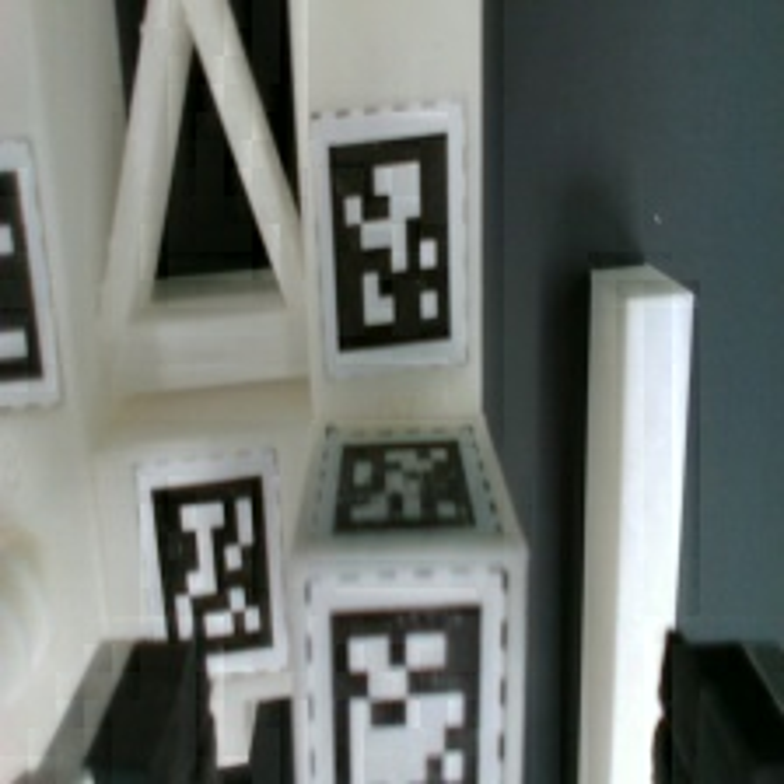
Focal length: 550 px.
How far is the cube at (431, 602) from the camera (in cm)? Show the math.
Physical span: about 3.2 cm
Endpoints: (292, 602), (523, 602)
Apparent span = 523 - 292 = 231 px
Depth = focal length * physical span / apparent span = 550 * 3.2 / 231 = 7.6 cm
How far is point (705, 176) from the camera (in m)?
0.194
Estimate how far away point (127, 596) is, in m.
0.110
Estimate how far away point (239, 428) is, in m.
0.106
